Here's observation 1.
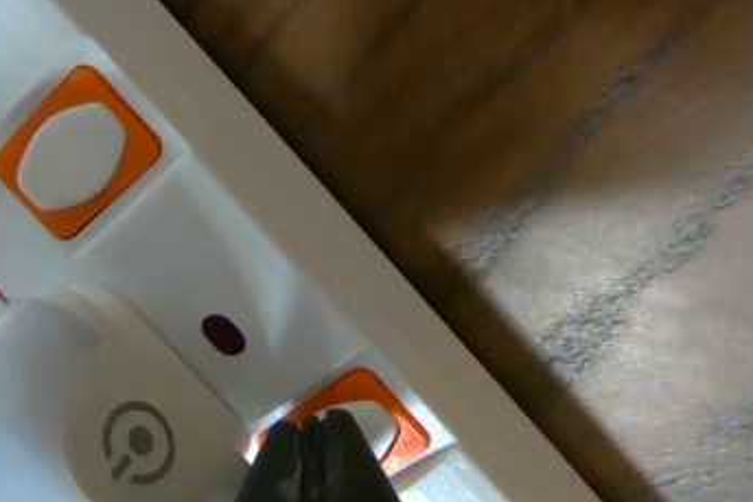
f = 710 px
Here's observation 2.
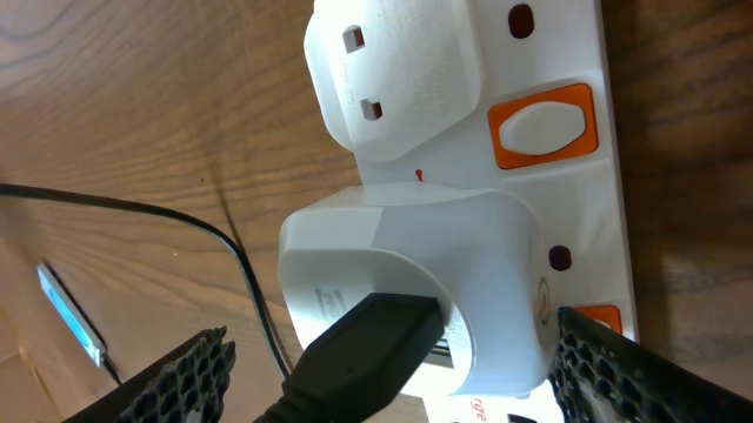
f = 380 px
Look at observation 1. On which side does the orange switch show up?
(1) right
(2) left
2
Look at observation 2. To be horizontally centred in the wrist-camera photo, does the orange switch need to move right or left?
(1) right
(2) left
2
